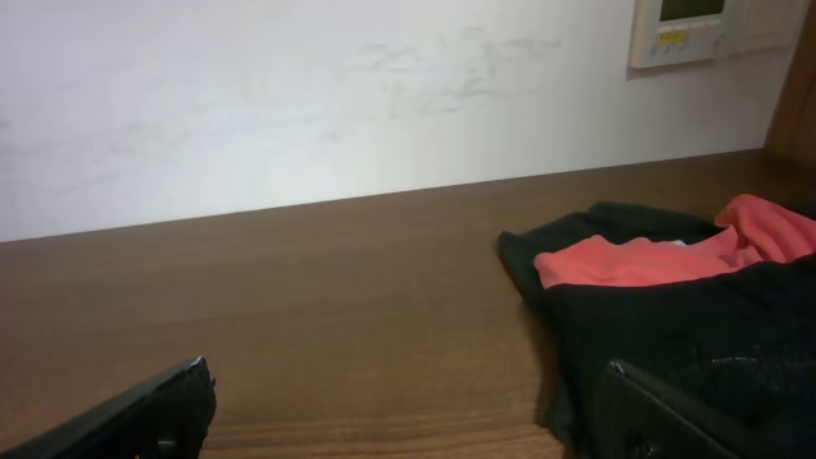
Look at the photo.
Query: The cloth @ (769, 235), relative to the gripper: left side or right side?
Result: Right
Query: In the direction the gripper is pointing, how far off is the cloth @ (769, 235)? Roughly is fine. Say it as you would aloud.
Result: Twenty-eight centimetres
